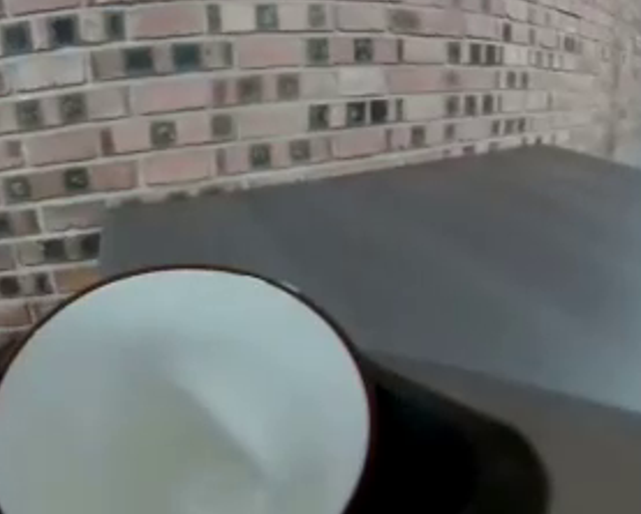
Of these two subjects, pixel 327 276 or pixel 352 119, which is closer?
pixel 327 276

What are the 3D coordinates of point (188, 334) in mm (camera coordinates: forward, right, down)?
(95, -36, 23)

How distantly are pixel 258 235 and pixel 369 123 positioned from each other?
378 mm

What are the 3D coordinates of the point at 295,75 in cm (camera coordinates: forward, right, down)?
(56.2, -2.8, -31.0)

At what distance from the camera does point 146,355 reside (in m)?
0.090

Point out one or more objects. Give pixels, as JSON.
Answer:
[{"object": "cup", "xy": [179, 438]}, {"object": "dark table", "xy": [524, 241]}]

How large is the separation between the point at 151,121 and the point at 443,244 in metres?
0.449

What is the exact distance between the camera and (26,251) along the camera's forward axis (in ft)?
1.466

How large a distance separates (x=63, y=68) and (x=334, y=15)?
18.81 inches

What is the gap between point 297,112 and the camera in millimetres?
595

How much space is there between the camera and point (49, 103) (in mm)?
370

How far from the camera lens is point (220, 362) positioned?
0.095 metres

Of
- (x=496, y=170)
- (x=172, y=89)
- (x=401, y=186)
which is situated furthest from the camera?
(x=496, y=170)

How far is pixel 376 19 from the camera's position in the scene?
1.961ft

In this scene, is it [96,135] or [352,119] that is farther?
[352,119]

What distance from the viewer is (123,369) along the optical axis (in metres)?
0.086

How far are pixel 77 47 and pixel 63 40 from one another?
2.4 cm

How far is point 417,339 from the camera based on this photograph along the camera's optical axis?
0.987 feet
